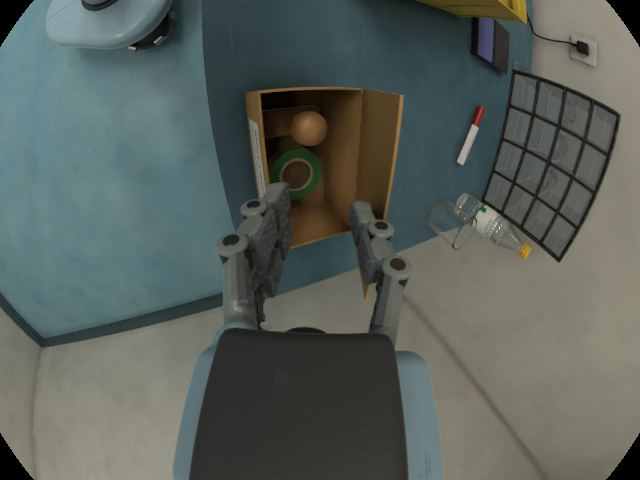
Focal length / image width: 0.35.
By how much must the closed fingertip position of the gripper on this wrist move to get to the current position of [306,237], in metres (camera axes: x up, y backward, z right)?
(-0.011, -0.102, -0.015)

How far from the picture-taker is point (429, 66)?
9.44 inches

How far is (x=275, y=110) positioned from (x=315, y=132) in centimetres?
6.6

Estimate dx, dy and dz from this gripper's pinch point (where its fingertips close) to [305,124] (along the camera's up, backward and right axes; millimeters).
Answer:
(80, -22, -12)

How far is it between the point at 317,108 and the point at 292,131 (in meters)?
0.064

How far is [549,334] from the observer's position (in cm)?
46.3

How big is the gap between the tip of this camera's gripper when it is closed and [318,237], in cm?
10.3

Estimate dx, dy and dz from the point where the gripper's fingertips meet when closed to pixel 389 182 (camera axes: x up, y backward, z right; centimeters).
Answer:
(1.7, 3.0, 3.8)

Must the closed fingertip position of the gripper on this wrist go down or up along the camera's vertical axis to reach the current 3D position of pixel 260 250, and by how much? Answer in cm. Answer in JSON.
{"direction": "down", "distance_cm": 1.8}

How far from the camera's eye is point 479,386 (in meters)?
0.808

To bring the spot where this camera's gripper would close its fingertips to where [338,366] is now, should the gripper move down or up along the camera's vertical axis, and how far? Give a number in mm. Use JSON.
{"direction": "down", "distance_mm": 33}

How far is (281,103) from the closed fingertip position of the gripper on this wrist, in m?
0.154

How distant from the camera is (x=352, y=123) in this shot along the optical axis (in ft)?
0.628

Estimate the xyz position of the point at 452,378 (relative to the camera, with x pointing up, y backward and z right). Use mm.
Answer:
(-730, -886, 699)

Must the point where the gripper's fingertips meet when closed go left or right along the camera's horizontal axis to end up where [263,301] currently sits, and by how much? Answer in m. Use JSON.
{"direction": "left", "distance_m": 0.031}

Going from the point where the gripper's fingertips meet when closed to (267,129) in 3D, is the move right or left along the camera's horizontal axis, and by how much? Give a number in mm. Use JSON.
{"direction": "left", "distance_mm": 53}

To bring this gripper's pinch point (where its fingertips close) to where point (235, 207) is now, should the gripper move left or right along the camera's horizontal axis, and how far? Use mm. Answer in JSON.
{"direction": "left", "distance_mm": 104}

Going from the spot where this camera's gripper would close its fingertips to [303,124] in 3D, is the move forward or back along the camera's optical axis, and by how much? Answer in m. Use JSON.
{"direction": "forward", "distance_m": 0.022}

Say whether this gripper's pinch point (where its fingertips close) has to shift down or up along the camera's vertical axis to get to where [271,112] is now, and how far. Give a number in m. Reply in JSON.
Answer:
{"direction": "up", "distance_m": 0.114}
